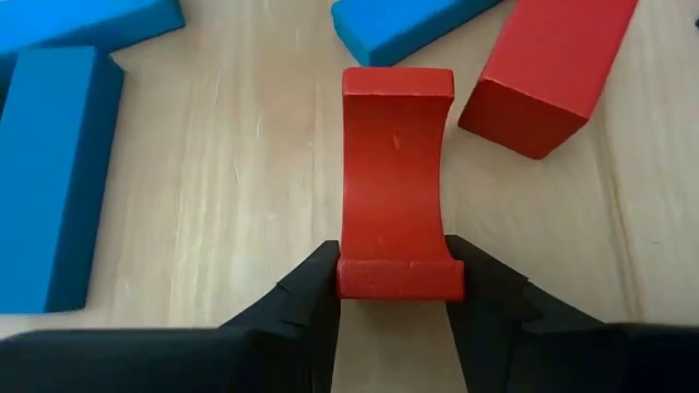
In this photo, does the point at (0,154) lie less than 17 centimetres from the point the shot was taken from?
yes
Report the point-to-point distance between the point at (39,153) and the point at (0,154). (in cm) Leave out the unit.
1.3
What's the as-the-crow-flies distance from the point at (567,318) to the point at (134,274) in cm? Leave out the unit.
12.0
